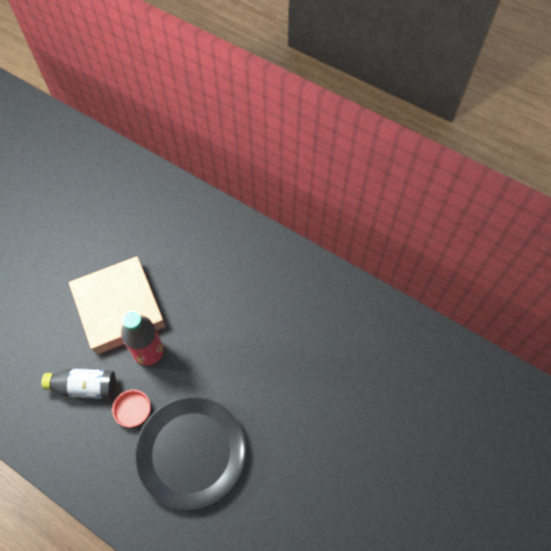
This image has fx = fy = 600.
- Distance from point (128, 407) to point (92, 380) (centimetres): 8
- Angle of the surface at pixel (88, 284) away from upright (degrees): 90
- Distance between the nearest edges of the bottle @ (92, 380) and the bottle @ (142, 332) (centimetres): 4
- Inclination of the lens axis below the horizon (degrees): 63
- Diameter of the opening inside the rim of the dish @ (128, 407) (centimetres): 6
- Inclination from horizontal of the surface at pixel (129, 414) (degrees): 0
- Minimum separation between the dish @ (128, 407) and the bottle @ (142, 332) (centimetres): 5
